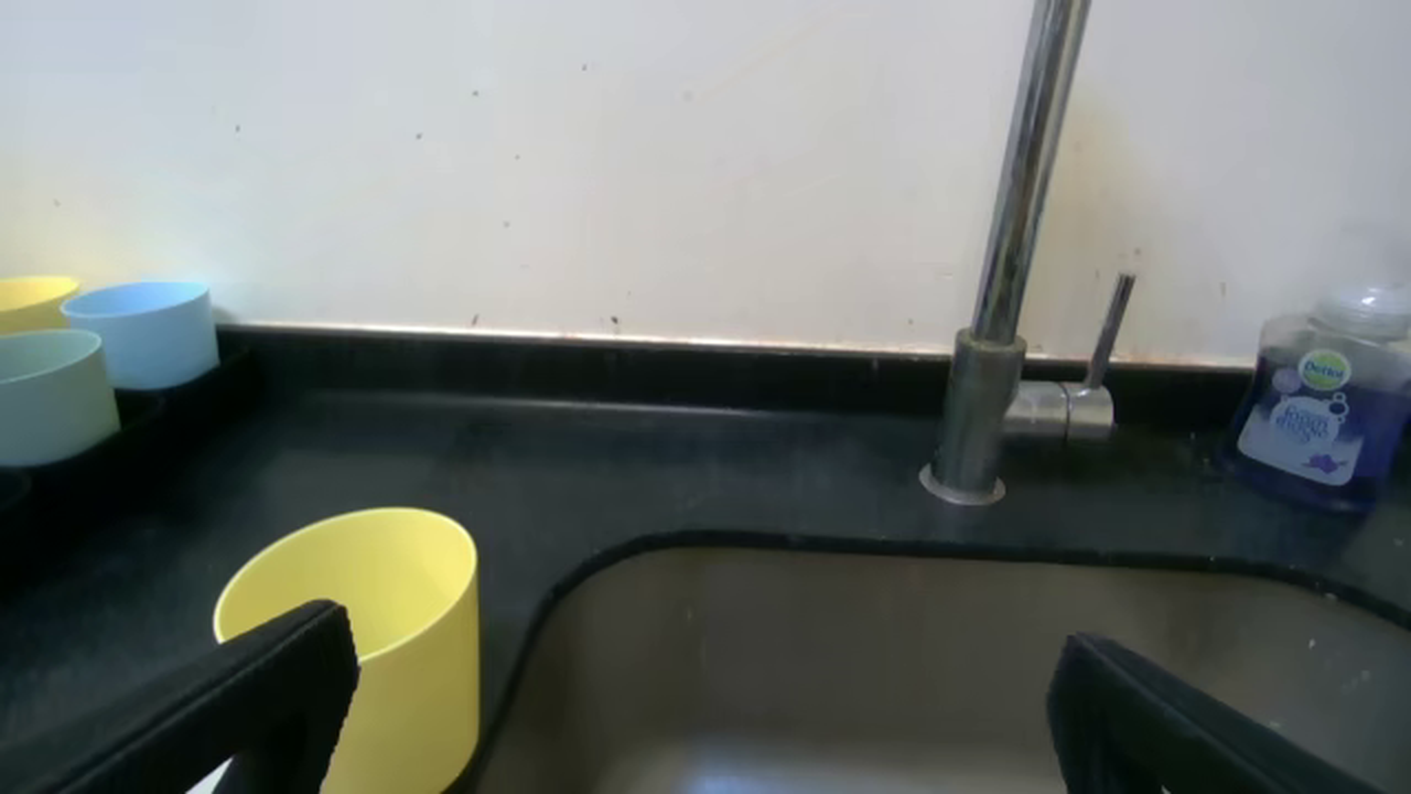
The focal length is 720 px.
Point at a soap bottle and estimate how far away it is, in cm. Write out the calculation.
Position in the image: (1319, 420)
Opposite edges: (1292, 499), (1365, 287)
Size in pixels = √((1365 − 1292)² + (499 − 287)²) = 224 px
Real size ≈ 12.6 cm
Distance = focal length × real size / size in pixels = 720 × 12.6 / 224 = 40.5 cm
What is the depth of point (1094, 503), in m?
0.417
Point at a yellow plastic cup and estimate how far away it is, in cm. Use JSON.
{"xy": [384, 561], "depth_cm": 26.8}
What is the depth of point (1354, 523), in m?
0.404
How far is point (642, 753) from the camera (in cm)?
40.4
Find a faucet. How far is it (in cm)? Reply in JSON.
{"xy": [1002, 406], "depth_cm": 39.5}
